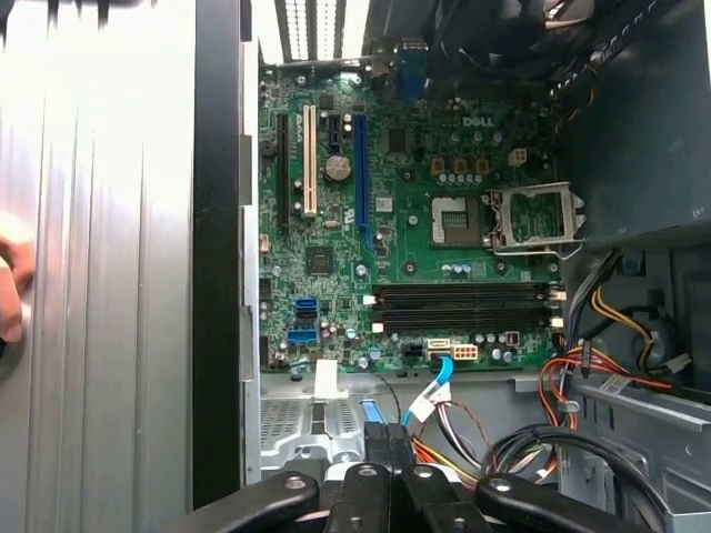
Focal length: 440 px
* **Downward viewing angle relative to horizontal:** 85°
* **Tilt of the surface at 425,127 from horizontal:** 1°
